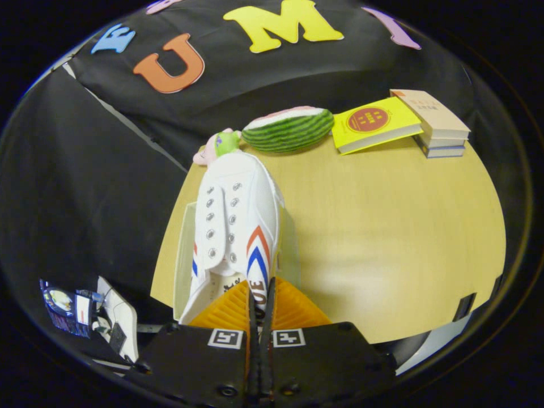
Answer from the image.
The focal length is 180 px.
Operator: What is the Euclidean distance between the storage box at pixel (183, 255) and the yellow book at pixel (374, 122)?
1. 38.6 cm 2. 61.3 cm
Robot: 2. 61.3 cm
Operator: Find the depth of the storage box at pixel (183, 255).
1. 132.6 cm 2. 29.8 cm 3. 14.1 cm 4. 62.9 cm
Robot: 2. 29.8 cm
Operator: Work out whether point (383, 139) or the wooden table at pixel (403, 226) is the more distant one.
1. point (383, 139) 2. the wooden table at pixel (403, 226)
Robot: 1. point (383, 139)
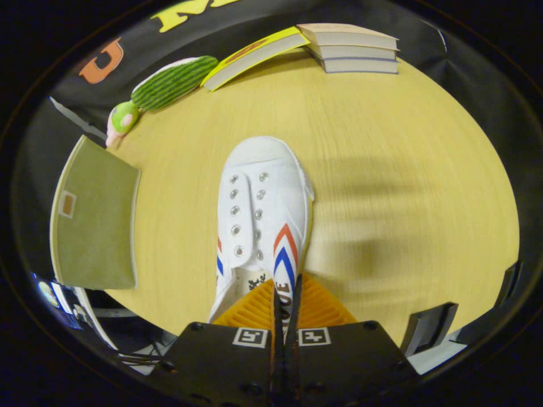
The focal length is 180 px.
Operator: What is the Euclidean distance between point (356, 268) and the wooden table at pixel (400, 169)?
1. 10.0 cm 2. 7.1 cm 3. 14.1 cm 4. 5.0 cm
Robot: 3. 14.1 cm
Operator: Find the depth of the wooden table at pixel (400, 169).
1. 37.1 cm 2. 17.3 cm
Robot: 2. 17.3 cm
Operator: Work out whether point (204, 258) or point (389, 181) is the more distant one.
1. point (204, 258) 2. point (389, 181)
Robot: 1. point (204, 258)
